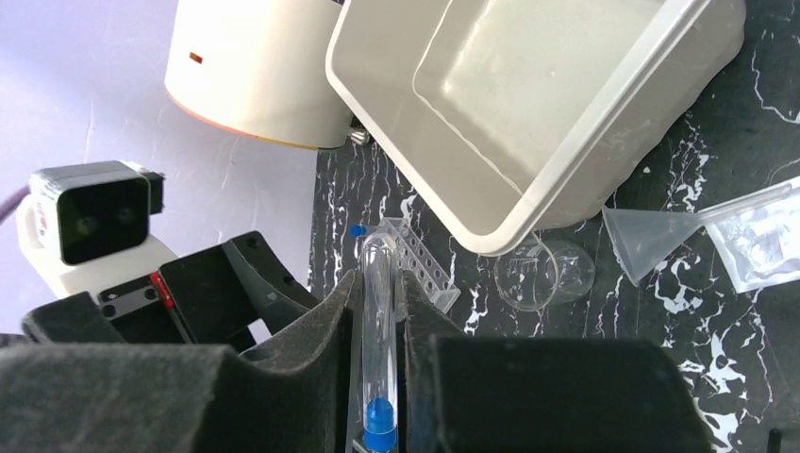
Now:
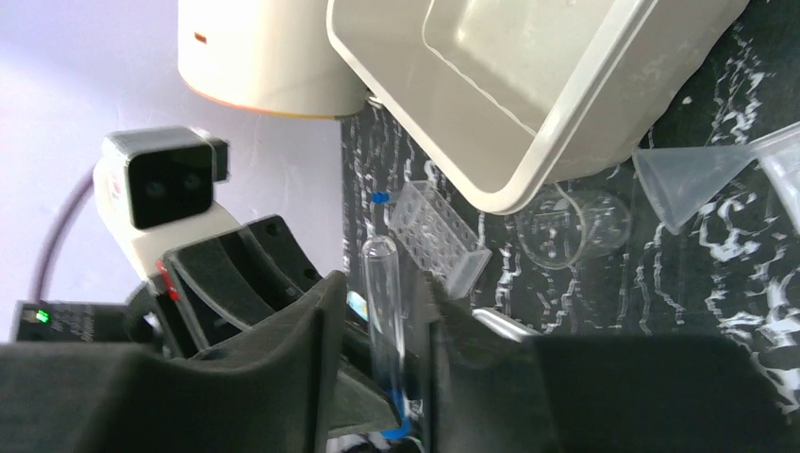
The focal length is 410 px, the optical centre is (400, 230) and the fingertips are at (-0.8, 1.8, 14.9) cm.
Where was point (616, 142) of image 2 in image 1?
[588, 200]
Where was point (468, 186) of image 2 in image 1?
[458, 226]
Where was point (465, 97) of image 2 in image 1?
[449, 144]
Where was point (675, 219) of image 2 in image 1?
[635, 273]
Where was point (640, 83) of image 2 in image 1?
[608, 150]
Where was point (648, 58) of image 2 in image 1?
[615, 130]
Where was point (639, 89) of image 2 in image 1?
[607, 155]
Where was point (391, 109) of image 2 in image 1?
[386, 149]
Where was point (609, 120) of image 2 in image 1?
[588, 180]
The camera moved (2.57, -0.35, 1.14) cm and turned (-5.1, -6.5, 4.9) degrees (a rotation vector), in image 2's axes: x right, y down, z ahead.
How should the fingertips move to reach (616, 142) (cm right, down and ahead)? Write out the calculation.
In image 1: (588, 200)
Lens distortion: small
Without the rotation = (588, 200) rotated by (5.1, 6.5, -4.9) degrees = (645, 141)
Parallax in x = 645 - 616 = 29 px
Pixels from centre = 645 - 400 = 245 px
Depth = (focal length × move right - pixels from centre × move ahead) / parallax = (410 × 2.57 - 245 × 1.14) / 29 = (1053.7 - 279.3) / 29 = 774.4 / 29 = 26.7 cm
Right of the camera = (x - centre x) × depth / focal length = (616 - 400) × 26.7 / 410 = 14.1 cm
Down from the camera = (y - centre y) × depth / focal length = (142 - 230) × 26.7 / 410 = -5.7 cm
Offset = (right, down, depth) - fingertips = (14.1, -5.7, 26.7) - (-0.8, 1.8, 14.9) = (14.9, -7.5, 11.8) cm
Between the fingers? no
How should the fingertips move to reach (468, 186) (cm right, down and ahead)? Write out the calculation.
In image 1: (458, 226)
Lens distortion: small
Without the rotation = (458, 226) rotated by (5.1, 6.5, -4.9) degrees = (505, 182)
Parallax in x = 505 - 468 = 37 px
Pixels from centre = 505 - 400 = 105 px
Depth = (focal length × move right - pixels from centre × move ahead) / parallax = (410 × 2.57 - 105 × 1.14) / 37 = (1053.7 - 119.7) / 37 = 934 / 37 = 25.2 cm
Right of the camera = (x - centre x) × depth / focal length = (468 - 400) × 25.2 / 410 = 4.2 cm
Down from the camera = (y - centre y) × depth / focal length = (186 - 230) × 25.2 / 410 = -2.7 cm
Offset = (right, down, depth) - fingertips = (4.2, -2.7, 25.2) - (-0.8, 1.8, 14.9) = (5.0, -4.5, 10.3) cm
Between the fingers? no
